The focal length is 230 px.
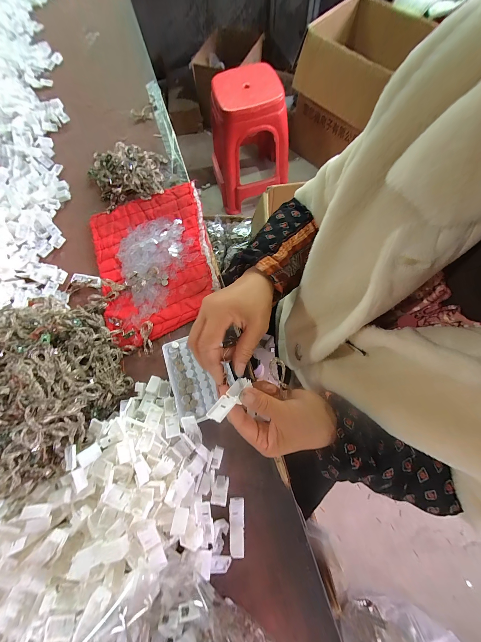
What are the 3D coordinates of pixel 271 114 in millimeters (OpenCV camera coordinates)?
(131, -880, 968)

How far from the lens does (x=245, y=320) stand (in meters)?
0.247

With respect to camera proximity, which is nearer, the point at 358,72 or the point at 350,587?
the point at 350,587

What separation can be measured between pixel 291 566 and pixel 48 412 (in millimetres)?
377

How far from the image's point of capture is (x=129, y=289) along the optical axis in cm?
41.8

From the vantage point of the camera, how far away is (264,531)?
319 mm

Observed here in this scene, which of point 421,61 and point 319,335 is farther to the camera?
point 319,335

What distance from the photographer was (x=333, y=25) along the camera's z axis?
3.446ft

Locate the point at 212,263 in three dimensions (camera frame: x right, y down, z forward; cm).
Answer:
(-5.3, -10.9, 43.2)

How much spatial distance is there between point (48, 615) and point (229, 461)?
24.0 cm

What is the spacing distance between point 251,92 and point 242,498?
1.358 metres

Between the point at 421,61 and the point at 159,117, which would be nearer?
the point at 421,61

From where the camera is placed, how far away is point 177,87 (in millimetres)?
1510

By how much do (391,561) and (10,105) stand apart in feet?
6.249

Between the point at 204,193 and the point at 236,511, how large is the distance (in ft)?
5.026

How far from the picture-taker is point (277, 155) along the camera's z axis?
1121 mm

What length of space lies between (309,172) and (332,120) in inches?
12.42

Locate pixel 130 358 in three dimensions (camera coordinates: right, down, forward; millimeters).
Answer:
(-190, 65, 391)

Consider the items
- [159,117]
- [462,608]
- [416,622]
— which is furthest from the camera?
[462,608]

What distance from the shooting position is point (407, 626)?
0.693 m

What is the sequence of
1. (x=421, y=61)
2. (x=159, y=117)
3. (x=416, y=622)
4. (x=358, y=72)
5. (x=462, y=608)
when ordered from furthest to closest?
(x=358, y=72), (x=462, y=608), (x=416, y=622), (x=159, y=117), (x=421, y=61)

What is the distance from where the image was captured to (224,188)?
1233 millimetres

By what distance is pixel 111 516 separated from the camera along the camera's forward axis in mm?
279
